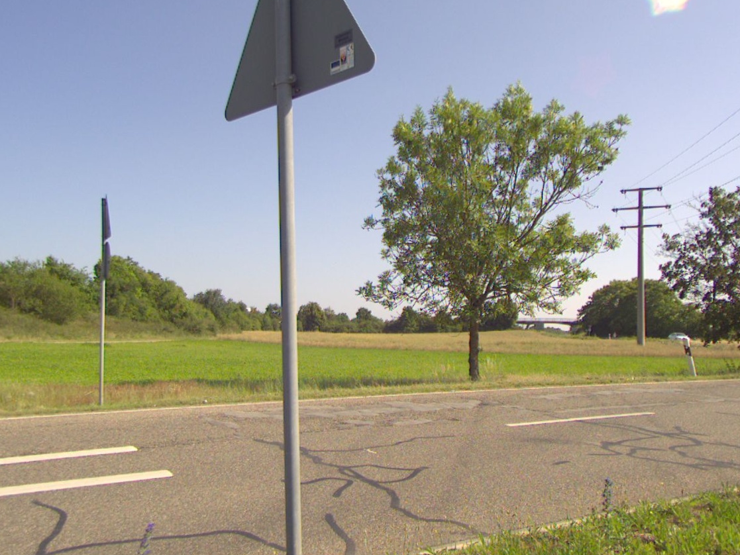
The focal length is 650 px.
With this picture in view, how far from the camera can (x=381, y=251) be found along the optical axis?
1863cm

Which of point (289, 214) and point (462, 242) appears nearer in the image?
point (289, 214)

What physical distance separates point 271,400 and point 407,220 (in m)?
7.02

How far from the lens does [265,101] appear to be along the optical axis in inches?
101

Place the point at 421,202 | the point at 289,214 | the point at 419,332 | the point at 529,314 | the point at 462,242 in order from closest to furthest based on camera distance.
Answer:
the point at 289,214 → the point at 462,242 → the point at 529,314 → the point at 421,202 → the point at 419,332

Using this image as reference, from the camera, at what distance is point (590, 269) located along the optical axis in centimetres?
1749

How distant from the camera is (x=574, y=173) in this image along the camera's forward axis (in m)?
18.3

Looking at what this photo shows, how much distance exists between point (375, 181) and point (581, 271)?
585 centimetres

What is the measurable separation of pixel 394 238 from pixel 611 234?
18.8ft

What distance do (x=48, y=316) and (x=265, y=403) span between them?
5634 cm

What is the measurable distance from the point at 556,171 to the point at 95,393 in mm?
13044

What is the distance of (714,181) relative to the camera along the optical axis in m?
25.3

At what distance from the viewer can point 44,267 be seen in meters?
59.6

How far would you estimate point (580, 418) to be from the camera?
9.23 m

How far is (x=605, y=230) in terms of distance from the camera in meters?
17.1

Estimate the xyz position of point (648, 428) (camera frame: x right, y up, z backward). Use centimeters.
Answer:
(357, -188, -862)

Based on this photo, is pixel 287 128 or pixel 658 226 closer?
pixel 287 128

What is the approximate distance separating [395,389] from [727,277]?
1654cm

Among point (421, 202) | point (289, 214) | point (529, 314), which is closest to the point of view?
point (289, 214)

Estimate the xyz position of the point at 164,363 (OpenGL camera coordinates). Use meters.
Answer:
(-6.99, -2.83, -21.57)

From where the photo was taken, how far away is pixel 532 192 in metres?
18.7

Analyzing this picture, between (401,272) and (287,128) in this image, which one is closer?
(287,128)

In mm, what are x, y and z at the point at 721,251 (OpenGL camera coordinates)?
(12360, 845, -24208)
